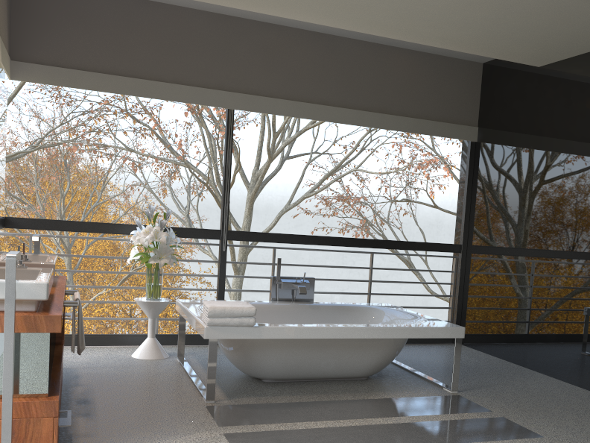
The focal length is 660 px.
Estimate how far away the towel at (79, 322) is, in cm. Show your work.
Edge pixels: (69, 290), (81, 354)
Real size ≈ 39.4 cm
Size in pixels = sqrt((81 - 69)^2 + (354 - 290)^2) = 65 px
Distance from the camera = focal length * real size / size in pixels = 660 * 39.4 / 65 = 400.1 cm
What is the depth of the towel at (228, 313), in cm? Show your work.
Edge pixels: (201, 313), (255, 314)
Real size ≈ 36.2 cm
Size in pixels = sqrt((255 - 201)^2 + (314 - 313)^2) = 54 px
Distance from the camera = focal length * real size / size in pixels = 660 * 36.2 / 54 = 442.4 cm
